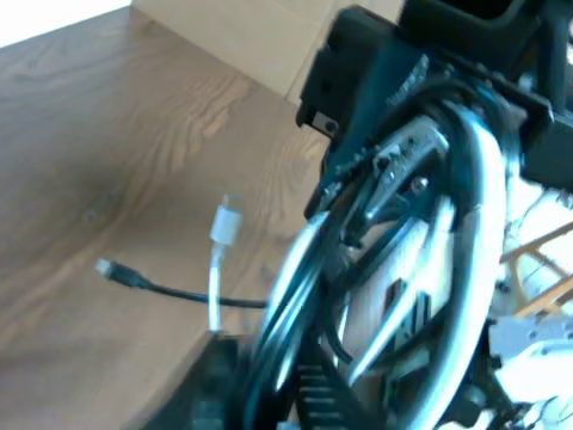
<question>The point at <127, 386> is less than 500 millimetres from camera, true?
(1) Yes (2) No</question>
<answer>(1) Yes</answer>
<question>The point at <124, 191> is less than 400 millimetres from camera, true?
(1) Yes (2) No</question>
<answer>(2) No</answer>
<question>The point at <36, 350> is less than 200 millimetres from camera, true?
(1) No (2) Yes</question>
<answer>(1) No</answer>
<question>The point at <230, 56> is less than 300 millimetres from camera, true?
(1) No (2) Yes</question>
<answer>(1) No</answer>
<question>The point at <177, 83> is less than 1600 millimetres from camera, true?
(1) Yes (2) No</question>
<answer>(1) Yes</answer>
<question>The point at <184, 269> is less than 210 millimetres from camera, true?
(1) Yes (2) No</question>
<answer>(2) No</answer>
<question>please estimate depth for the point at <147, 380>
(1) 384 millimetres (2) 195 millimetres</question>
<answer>(1) 384 millimetres</answer>
